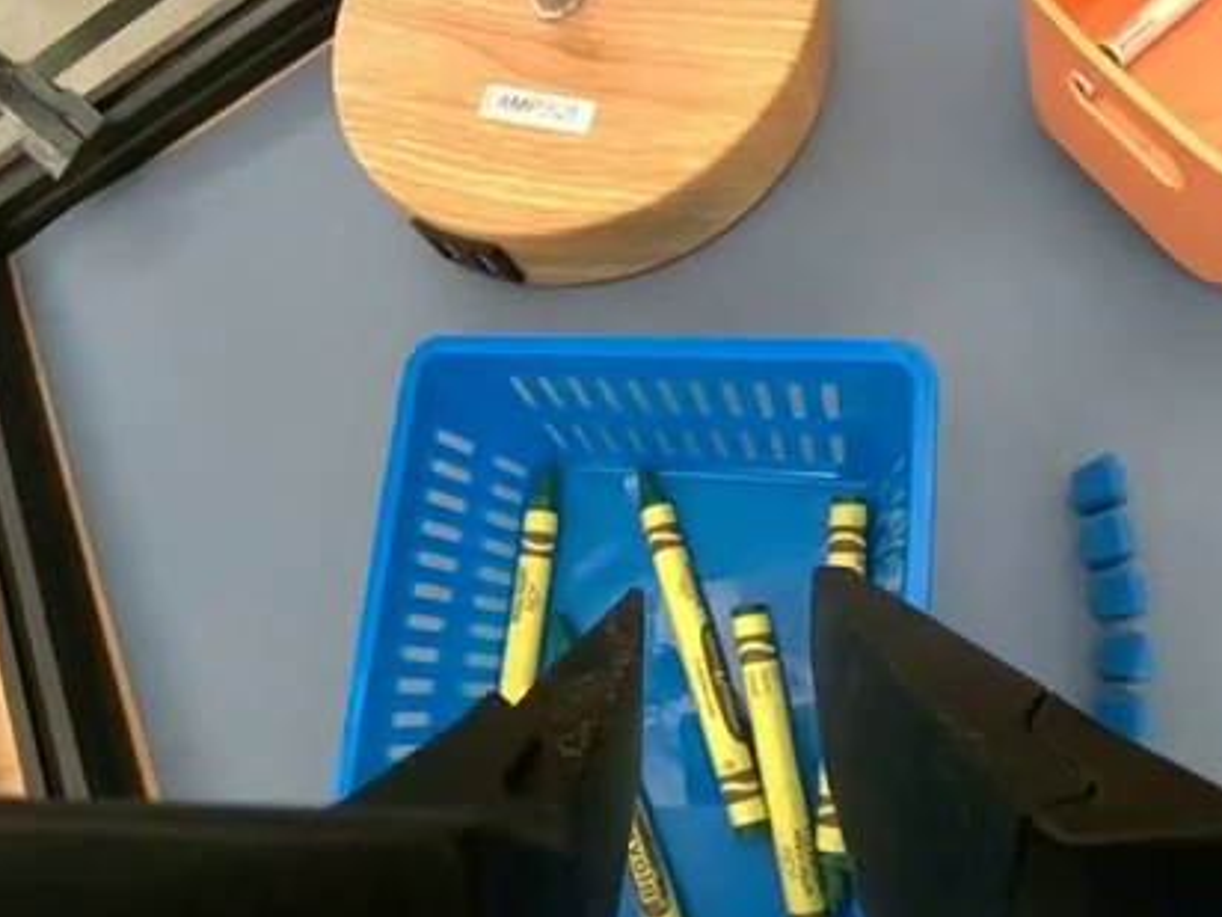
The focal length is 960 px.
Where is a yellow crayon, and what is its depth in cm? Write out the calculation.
Location: (728, 737)
Edges: (650, 476), (753, 832)
Apparent size = √((753 − 650)² + (832 − 476)²) = 371 px
Real size ≈ 8.7 cm
Distance from the camera = focal length × real size / apparent size = 960 × 8.7 / 371 = 22.5 cm
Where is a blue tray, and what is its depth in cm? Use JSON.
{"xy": [772, 422], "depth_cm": 21.4}
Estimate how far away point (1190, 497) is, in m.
0.21
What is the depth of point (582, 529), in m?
0.25
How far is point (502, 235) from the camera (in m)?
0.25
